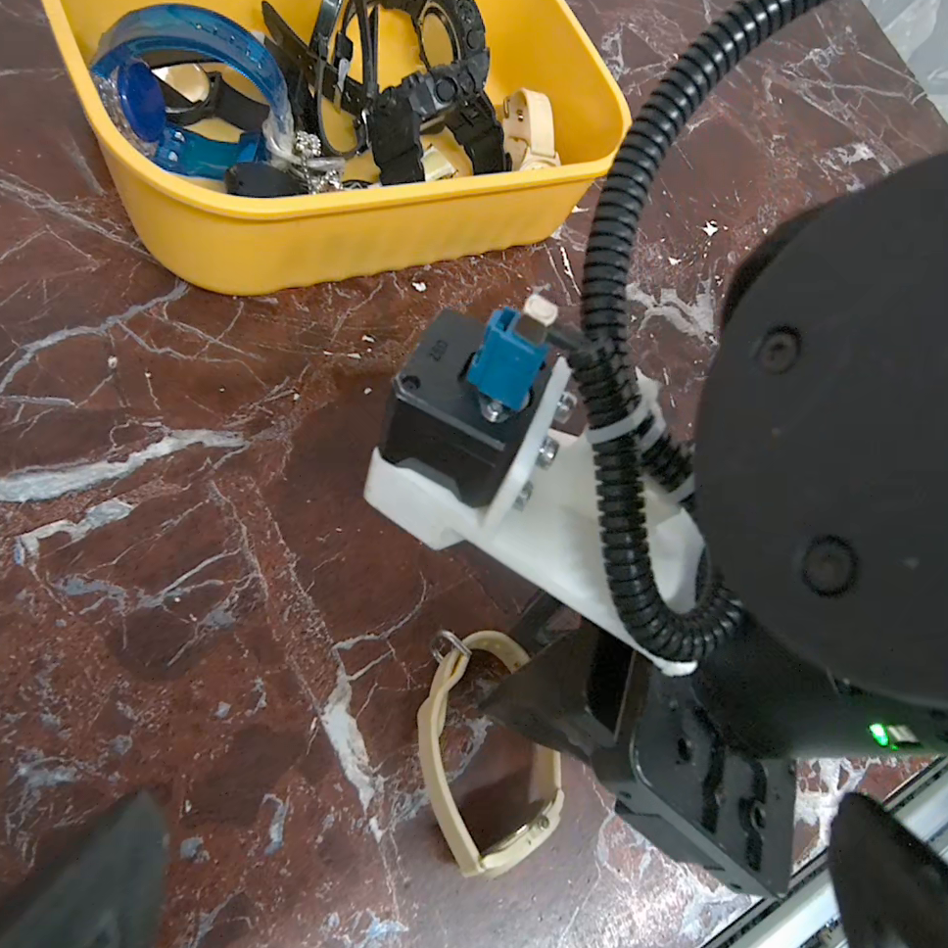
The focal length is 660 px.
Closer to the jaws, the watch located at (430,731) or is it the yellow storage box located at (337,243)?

watch

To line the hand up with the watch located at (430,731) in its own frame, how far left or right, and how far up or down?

left: 0.025 m, down: 0.098 m

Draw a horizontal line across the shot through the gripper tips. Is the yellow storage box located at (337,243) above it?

yes

